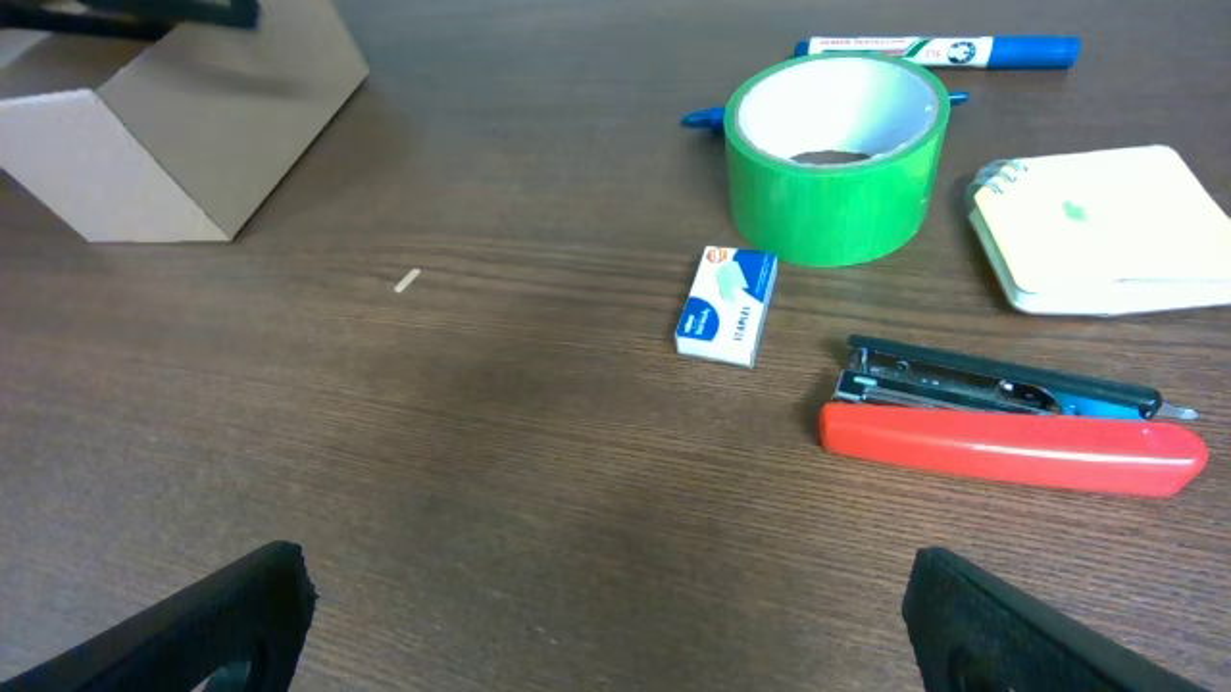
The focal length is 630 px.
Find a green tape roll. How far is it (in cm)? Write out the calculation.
Position in the image: (831, 214)
Edges: (728, 160), (937, 160)
Size in the image = 937 - 728 = 209 px
Actual size ≈ 8.3 cm
Distance = focal length * actual size / size in the image = 630 * 8.3 / 209 = 25.0 cm
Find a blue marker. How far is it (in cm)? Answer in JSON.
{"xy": [985, 50], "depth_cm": 32.5}
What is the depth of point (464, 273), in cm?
32.4
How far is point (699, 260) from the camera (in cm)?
29.3
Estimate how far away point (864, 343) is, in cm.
23.0
